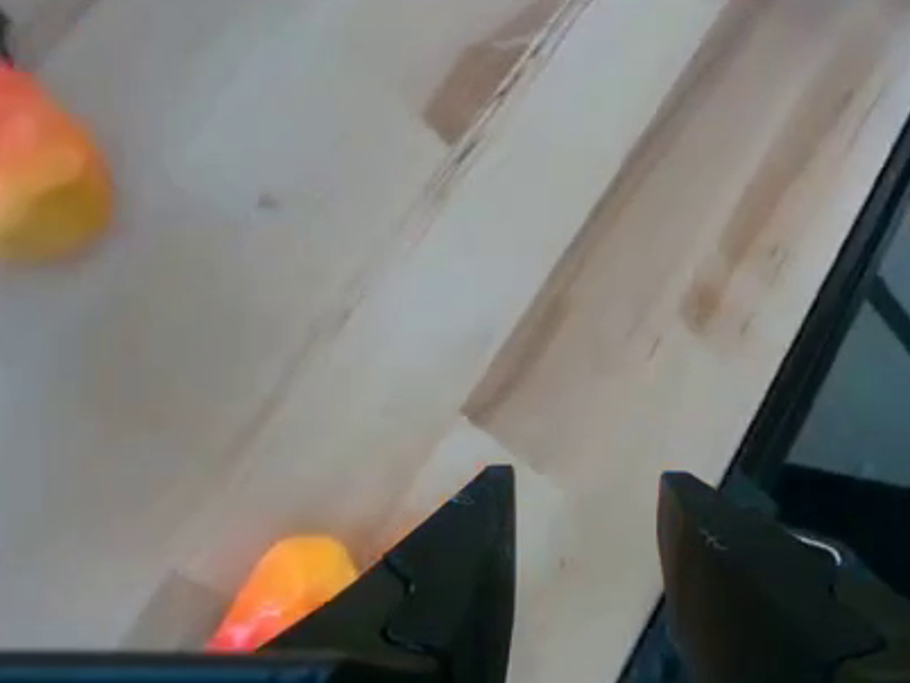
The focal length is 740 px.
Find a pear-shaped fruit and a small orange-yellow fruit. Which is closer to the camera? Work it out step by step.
Pear-shaped fruit: pixel (10, 173), depth ≈ 12.9 cm
Small orange-yellow fruit: pixel (279, 589), depth ≈ 15.8 cm
Depths: 12.9 < 15.8
Closer: pear-shaped fruit
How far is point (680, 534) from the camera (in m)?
0.09
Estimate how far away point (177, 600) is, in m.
0.17
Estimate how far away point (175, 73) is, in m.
0.17
